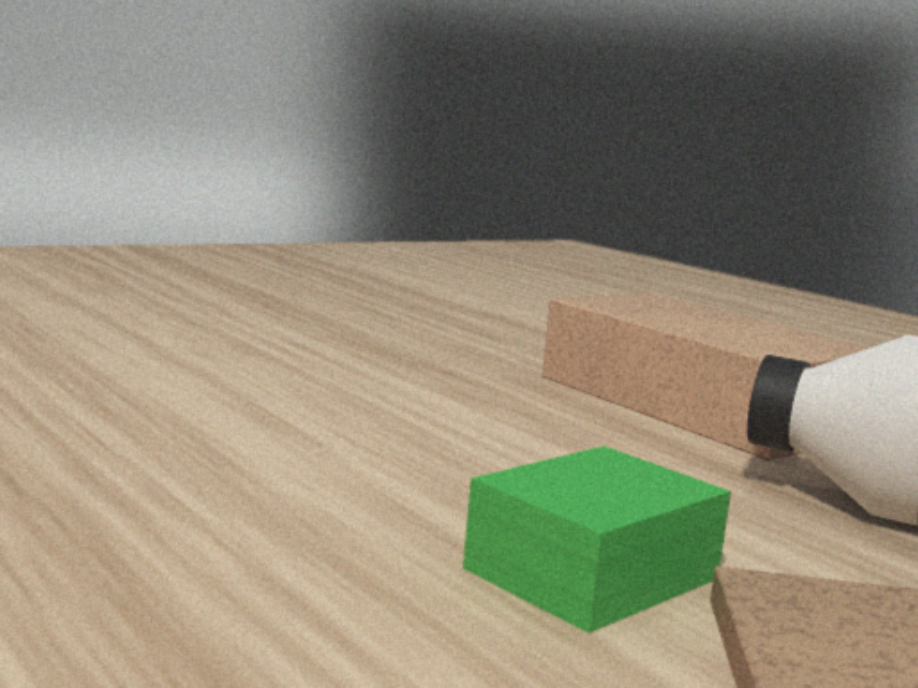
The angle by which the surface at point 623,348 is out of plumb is 0°.
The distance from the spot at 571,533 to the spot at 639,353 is 0.196 metres.
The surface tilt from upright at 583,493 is 90°.
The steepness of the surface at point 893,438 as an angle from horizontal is 83°.
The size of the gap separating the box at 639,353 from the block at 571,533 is 0.105 metres.
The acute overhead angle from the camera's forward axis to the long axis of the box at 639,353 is 39°.
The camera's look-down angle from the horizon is 12°.
